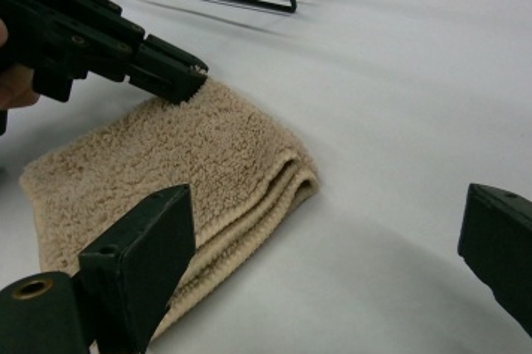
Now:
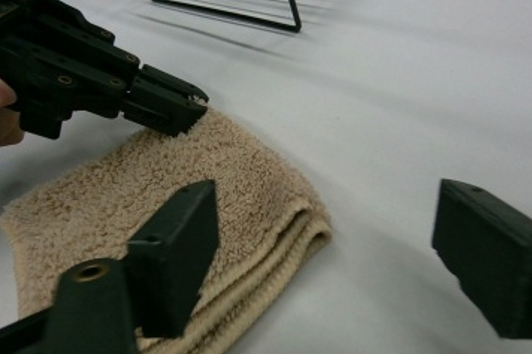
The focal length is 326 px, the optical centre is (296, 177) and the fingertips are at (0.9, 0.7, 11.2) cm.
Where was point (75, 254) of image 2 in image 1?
[88, 205]
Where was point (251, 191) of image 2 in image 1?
[246, 148]
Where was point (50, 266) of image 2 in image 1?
[65, 216]
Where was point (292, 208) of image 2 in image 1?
[281, 158]
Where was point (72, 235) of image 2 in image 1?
[85, 190]
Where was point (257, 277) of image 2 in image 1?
[250, 220]
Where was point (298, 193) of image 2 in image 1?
[287, 145]
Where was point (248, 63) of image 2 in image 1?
[247, 41]
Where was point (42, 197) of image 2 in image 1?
[57, 159]
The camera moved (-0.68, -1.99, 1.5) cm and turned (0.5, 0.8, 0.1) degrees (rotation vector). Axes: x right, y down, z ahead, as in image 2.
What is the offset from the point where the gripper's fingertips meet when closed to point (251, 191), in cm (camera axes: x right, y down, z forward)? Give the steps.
Same point in image 1: (246, 148)
Lens distortion: small
With the camera's turn undone = (246, 148) rotated by (-0.5, -0.8, -0.1) degrees = (241, 151)
Parallax in y = 151 - 191 = -40 px
Pixels from centre = 151 - 177 = -26 px
Depth = (focal length * move down - pixels from centre * move ahead) / parallax = (326 * (-1.99) - (-26) * 1.5) / (-40) = (-648.74 - (-39)) / (-40) = -609.74 / (-40) = 15.2 cm
Right of the camera = (x - centre x) * depth / focal length = (251 - 296) * 15.2 / 326 = -2.1 cm
Down from the camera = (y - centre y) * depth / focal length = (191 - 177) * 15.2 / 326 = 0.7 cm
Offset = (right, down, depth) - fingertips = (-2.1, 0.7, 15.2) - (0.9, 0.7, 11.2) = (-3.0, 0.0, 4.0) cm
Between the fingers? no
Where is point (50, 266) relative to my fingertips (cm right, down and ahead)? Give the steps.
Same point in image 1: (65, 216)
Lens distortion: small
With the camera's turn undone = (65, 216) rotated by (-0.5, -0.8, -0.1) degrees = (58, 220)
Parallax in y = 220 - 266 = -46 px
Pixels from centre = 220 - 177 = 43 px
Depth = (focal length * move down - pixels from centre * move ahead) / parallax = (326 * (-1.99) - 43 * 1.5) / (-46) = (-648.74 - 64.5) / (-46) = -713.24 / (-46) = 15.5 cm
Right of the camera ~ -11.9 cm
Down from the camera ~ 4.3 cm
Offset = (right, down, depth) - fingertips = (-11.9, 4.3, 15.5) - (0.9, 0.7, 11.2) = (-12.8, 3.6, 4.3) cm
Between the fingers? no
